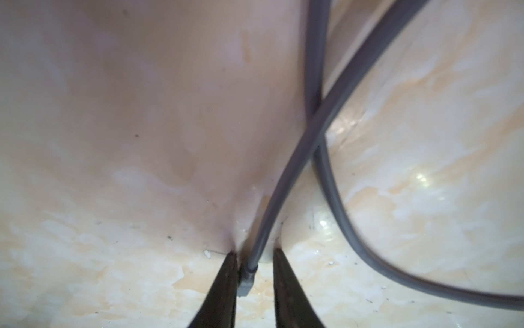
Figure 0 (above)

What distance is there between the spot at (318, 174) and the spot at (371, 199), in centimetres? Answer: ~2.5cm
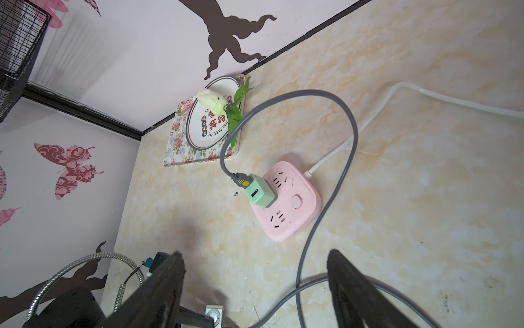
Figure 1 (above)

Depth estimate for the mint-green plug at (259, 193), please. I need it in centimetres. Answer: ~25.7cm
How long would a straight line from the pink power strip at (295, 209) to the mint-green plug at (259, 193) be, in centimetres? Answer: ~5.7cm
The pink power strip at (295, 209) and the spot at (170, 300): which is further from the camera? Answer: the pink power strip at (295, 209)
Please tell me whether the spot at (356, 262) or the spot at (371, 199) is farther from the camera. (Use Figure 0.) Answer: the spot at (356, 262)
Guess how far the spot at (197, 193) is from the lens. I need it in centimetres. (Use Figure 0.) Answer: ~7.5cm
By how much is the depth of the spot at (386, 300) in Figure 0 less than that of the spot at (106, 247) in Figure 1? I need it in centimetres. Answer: 55.0cm
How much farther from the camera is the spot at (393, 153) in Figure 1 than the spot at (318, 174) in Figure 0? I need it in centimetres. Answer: 17.6cm
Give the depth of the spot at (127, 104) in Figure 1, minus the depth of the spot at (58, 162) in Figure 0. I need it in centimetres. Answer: 58.7cm
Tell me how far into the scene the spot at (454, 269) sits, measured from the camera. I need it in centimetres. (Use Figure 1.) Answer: ~18.3cm
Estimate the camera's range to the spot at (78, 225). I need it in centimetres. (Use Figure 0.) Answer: ~9.2cm
